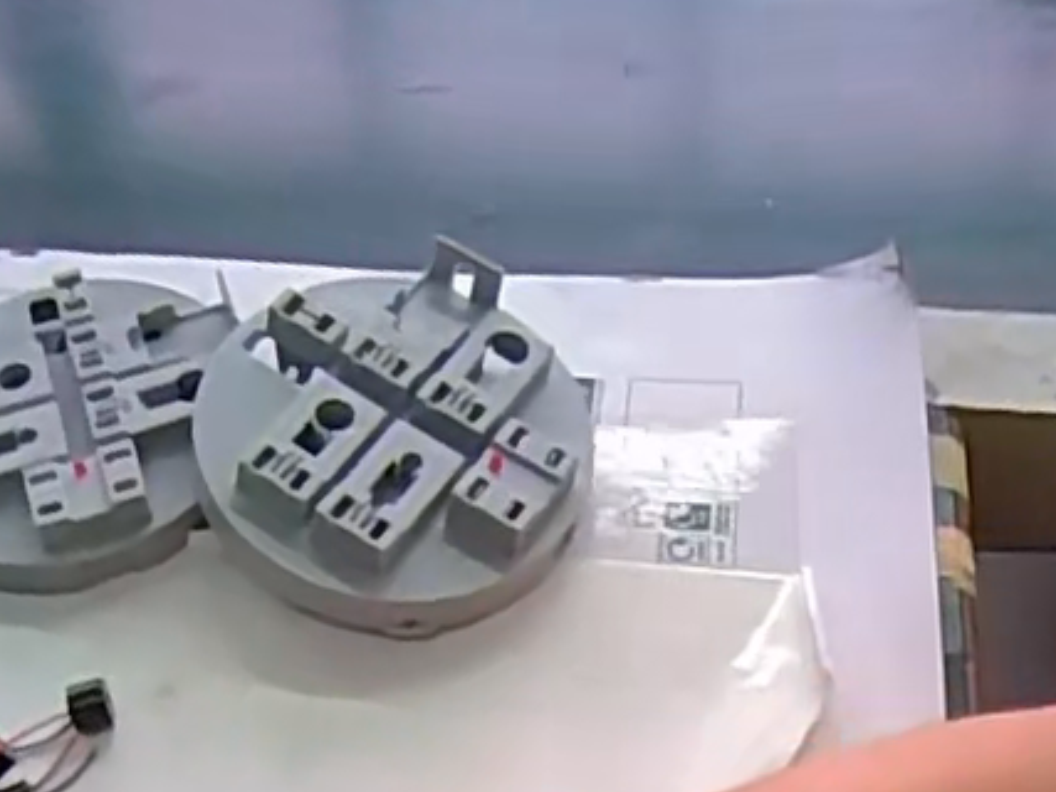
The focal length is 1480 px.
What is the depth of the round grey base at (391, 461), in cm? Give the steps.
Edges: (189, 431), (592, 431)
Real span ~ 10.6 cm
Apparent span = 592 - 189 = 403 px
Distance = focal length * real span / apparent span = 1480 * 10.6 / 403 = 38.9 cm
